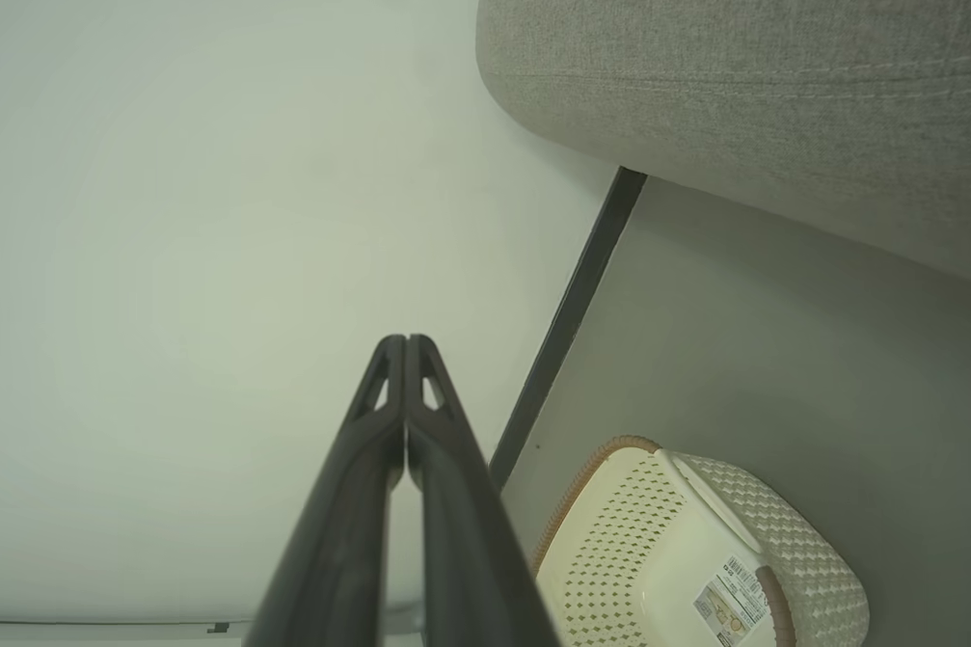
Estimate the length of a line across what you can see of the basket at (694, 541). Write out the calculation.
Physical size ≈ 25.9 cm
Edge pixels: (541, 541), (825, 541)
Apparent size = 825 - 541 = 284 px
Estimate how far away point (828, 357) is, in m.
0.409
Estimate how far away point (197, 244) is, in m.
0.566
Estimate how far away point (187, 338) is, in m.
0.625
